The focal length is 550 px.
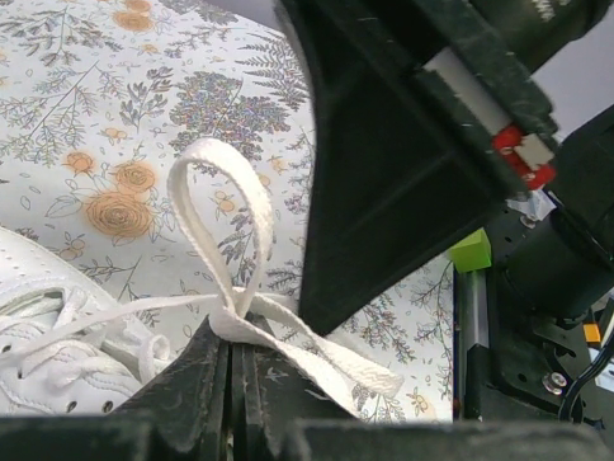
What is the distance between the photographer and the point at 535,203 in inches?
19.48

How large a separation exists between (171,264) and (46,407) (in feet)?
0.54

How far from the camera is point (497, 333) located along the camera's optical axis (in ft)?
1.24

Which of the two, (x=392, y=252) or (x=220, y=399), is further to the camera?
(x=392, y=252)

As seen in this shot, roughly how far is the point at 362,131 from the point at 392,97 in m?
0.01

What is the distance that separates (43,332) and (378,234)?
0.12 metres

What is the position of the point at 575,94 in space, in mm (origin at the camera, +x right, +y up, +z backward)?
(301, 153, -659)

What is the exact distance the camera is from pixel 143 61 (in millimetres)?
489

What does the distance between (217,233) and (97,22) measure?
288 mm

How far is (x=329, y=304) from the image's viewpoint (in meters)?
0.20

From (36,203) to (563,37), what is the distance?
292 millimetres

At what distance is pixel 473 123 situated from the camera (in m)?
0.16

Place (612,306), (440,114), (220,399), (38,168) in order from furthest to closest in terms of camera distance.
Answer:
(612,306), (38,168), (440,114), (220,399)

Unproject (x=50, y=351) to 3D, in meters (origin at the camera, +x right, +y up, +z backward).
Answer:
(-0.091, -0.043, -0.183)

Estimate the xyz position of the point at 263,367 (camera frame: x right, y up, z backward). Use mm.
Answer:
(-8, -25, -98)

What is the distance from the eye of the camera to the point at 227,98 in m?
0.49

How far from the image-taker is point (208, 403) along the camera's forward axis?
0.264 ft

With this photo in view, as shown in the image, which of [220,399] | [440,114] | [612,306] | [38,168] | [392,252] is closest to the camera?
[220,399]

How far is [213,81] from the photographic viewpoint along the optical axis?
50.6 cm

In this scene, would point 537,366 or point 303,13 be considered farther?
point 537,366

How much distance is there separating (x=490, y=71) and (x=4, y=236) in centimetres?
20.7

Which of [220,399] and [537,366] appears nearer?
[220,399]

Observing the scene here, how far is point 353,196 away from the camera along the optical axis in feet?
0.61
